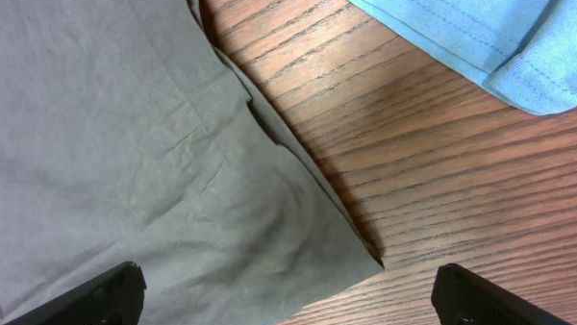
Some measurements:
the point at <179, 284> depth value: 21.5cm.
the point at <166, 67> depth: 17.0cm.
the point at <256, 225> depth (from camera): 19.0cm.
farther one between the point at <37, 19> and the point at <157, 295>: The point at <157, 295>.
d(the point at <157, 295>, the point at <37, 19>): 18.7cm.
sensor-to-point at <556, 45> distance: 12.1cm.
